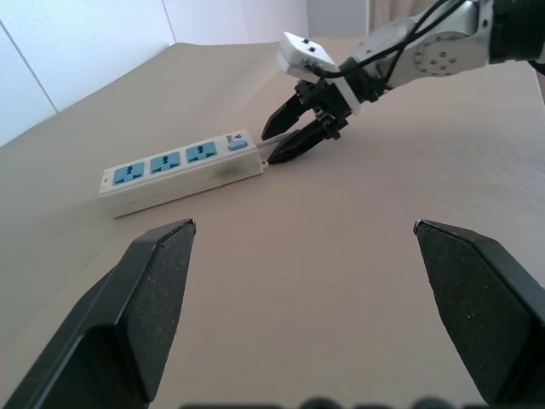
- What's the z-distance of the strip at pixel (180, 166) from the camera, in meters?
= 0.360
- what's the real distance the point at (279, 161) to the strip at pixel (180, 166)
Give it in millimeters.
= 113
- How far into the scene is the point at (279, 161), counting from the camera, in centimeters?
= 39.1
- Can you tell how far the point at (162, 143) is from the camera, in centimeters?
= 48.4
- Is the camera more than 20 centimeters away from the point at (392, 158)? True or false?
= true
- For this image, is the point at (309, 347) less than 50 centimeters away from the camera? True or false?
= true
